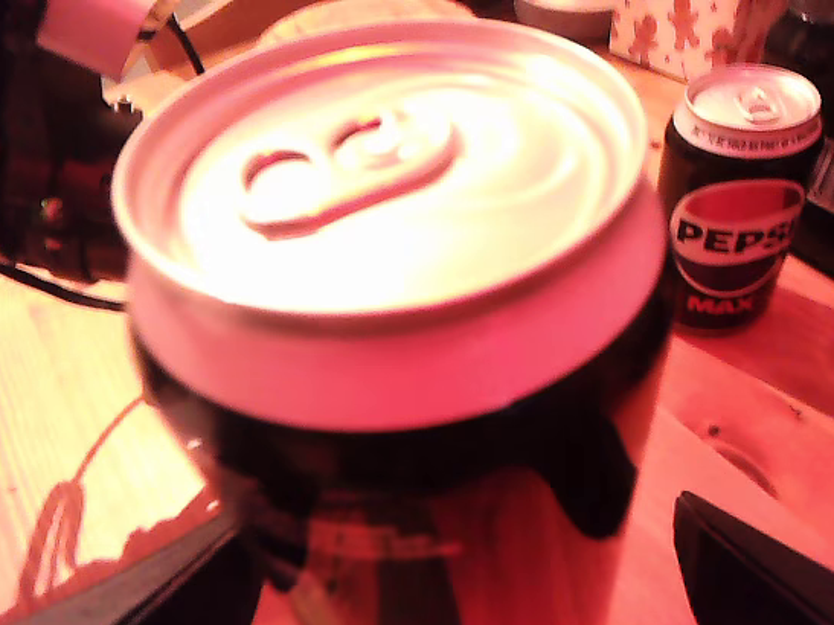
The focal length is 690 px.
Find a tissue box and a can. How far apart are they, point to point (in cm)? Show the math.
Tissue box: pixel (682, 38), depth ≈ 50.9 cm
Can: pixel (746, 125), depth ≈ 27.6 cm
Gap across the image ≈ 15.3 cm
Depth gap = 50.9 − 27.6 = 23.3 cm
Straight-line distance = √(gap across the image² + depth gap²) = √(15.3² + 23.3²) = 27.9 cm
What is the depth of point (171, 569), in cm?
9.7
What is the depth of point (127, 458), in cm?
33.4
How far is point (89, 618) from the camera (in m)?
0.085
